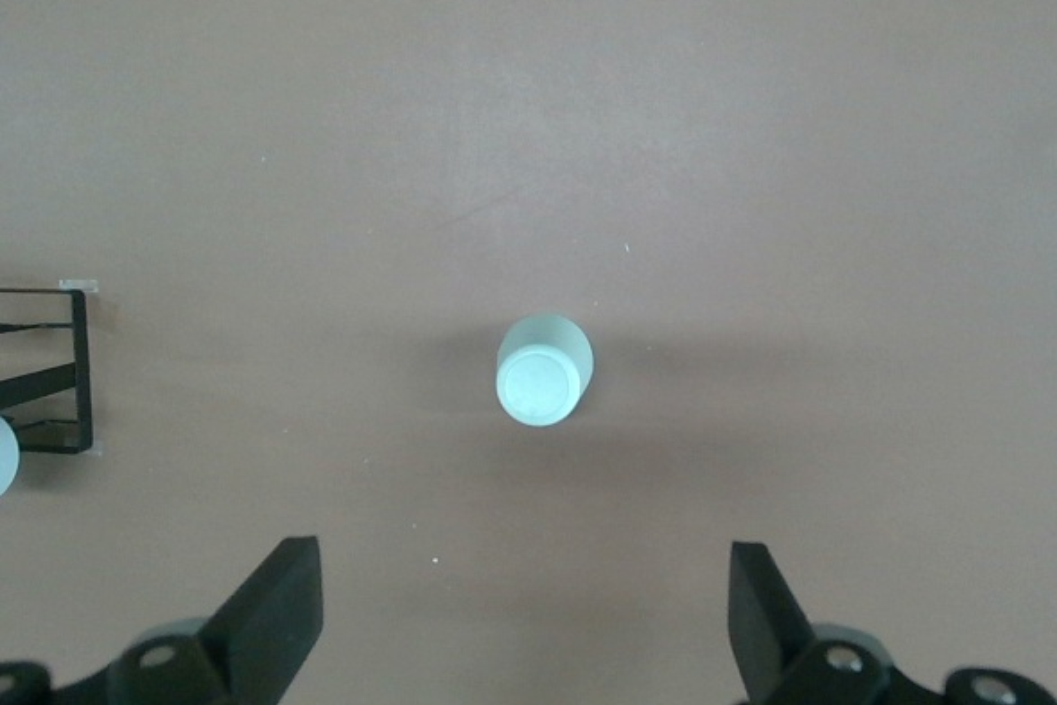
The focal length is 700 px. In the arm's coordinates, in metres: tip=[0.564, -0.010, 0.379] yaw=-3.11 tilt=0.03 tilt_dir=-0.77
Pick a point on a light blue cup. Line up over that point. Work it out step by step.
Light blue cup: pixel (544, 352)
Where the gripper would land: (568, 351)
Gap right in the picture ≈ -0.016 m
Gap up in the picture ≈ 0.002 m
Picture right, in the arm's axes = (cos(yaw), sin(yaw)) = (cos(-3.11), sin(-3.11)) = (-1.000, -0.032)
Picture up, in the arm's axes = (-sin(yaw), cos(yaw)) = (0.032, -1.000)
Move = gap right × picture right + gap up × picture up = -0.016 × (-1.000, -0.032) + 0.002 × (0.032, -1.000) = (0.016, -0.001) m
Target = tip + move = (0.564, -0.010) + (0.016, -0.001) = (0.580, -0.011) m
Length of the move = √(0.016² + (-0.001)²) = 0.016 m
Lined up already (within 0.02 m)? 0.016 < 0.02, so yes
